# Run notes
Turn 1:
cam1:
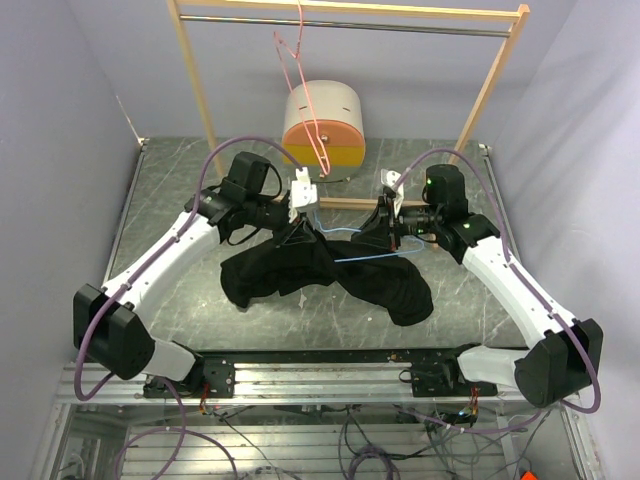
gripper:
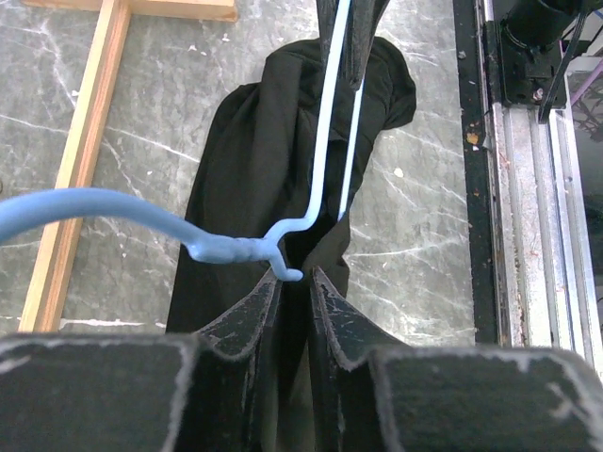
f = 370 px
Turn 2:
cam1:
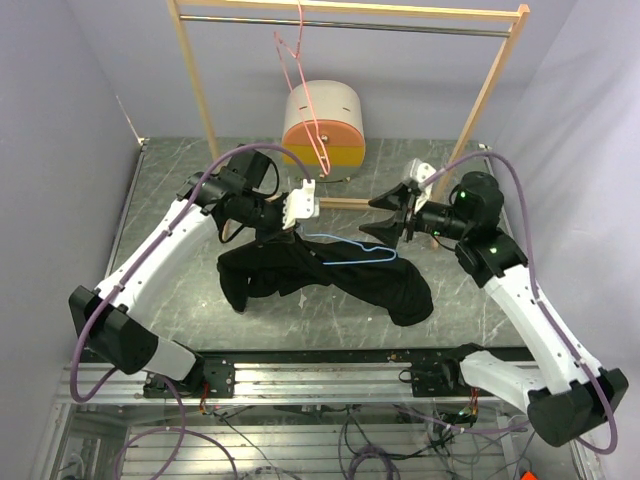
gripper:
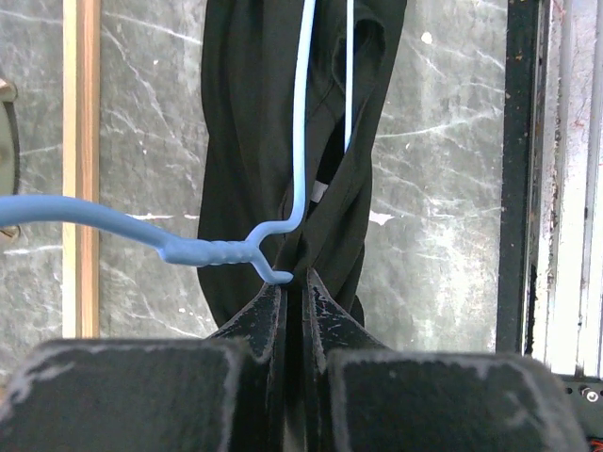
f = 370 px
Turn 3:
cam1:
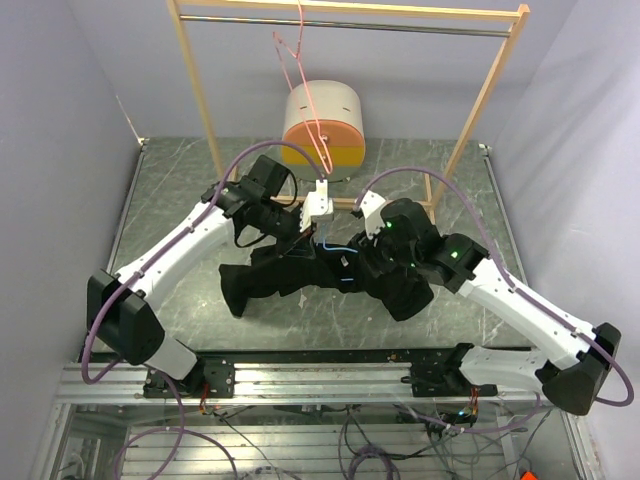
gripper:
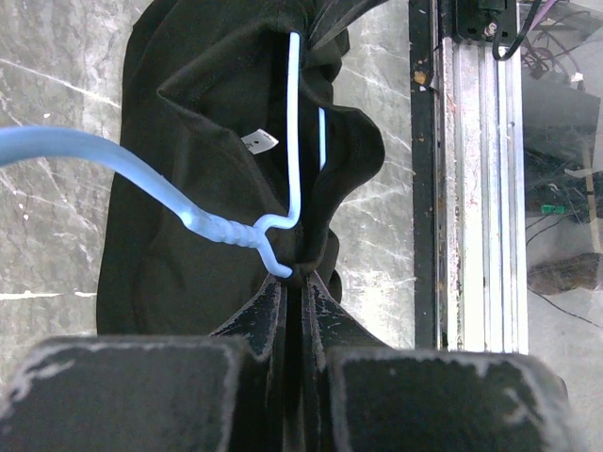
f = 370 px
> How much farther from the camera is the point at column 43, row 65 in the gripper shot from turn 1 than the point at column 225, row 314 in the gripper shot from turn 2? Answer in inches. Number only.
3.3
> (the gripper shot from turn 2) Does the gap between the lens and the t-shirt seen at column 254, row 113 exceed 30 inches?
no
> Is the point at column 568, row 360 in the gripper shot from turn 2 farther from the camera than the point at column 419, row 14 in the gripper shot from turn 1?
no
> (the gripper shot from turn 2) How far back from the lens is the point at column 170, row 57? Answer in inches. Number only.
15.0
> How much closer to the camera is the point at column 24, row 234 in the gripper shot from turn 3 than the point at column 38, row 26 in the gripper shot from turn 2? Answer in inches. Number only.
2.8
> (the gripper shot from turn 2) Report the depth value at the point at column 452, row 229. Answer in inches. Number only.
14.2
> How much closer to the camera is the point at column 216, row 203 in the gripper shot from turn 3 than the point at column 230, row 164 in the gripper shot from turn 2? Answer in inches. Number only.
2.1
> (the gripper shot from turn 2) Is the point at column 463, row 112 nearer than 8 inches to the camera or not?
no
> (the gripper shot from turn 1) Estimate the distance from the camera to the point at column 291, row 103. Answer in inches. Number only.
14.4
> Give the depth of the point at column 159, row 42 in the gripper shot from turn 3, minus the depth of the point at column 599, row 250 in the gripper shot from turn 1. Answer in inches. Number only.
-3.2
